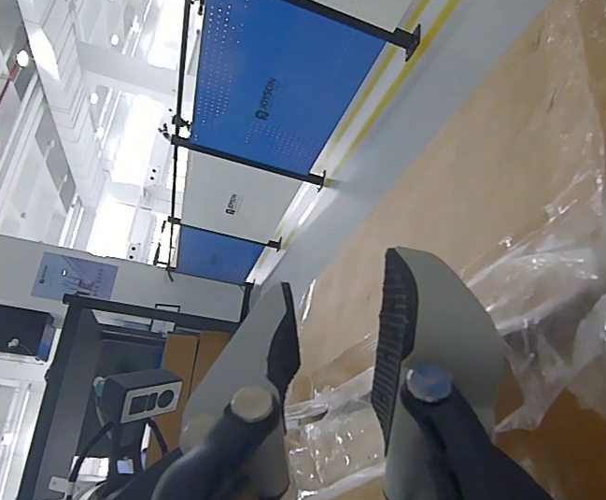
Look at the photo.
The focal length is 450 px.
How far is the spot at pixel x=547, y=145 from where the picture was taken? 0.112 m.
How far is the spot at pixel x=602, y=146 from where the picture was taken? 0.091 m.
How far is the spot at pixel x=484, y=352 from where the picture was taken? 0.086 m.
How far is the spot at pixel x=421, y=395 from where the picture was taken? 0.080 m.
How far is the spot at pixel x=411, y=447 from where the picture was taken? 0.077 m.
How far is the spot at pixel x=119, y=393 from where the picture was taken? 0.376 m.
